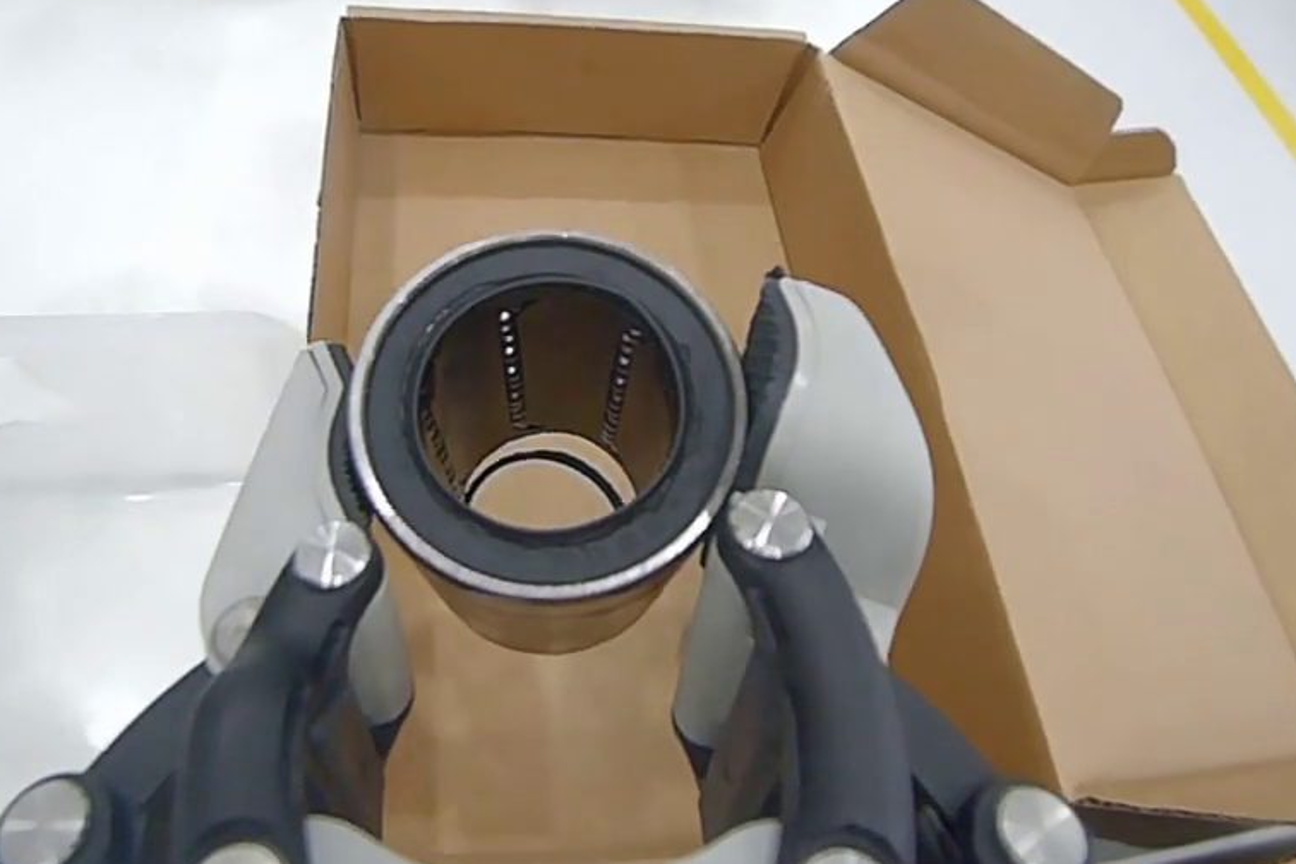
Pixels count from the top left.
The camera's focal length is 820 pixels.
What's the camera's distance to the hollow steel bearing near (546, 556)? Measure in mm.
101
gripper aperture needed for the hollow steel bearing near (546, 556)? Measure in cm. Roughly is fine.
5
